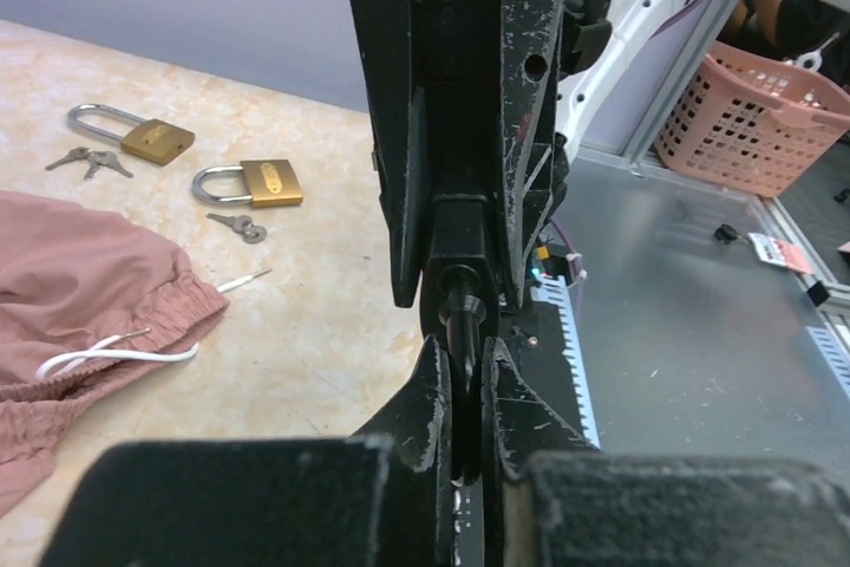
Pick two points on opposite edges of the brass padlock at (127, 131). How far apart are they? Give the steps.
Real size ≈ 12.4 cm
Opposite edges: (70, 110), (183, 151)
Size in pixels = √((183 − 70)² + (151 − 110)²) = 120 px
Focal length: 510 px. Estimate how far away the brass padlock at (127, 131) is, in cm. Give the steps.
Depth = focal length × real size / size in pixels = 510 × 12.4 / 120 = 52.7 cm
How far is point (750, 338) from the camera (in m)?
0.601
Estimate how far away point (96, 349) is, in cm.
32.4
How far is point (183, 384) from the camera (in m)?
0.373
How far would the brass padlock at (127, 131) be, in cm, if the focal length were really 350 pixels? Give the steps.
Depth = focal length × real size / size in pixels = 350 × 12.4 / 120 = 36.2 cm
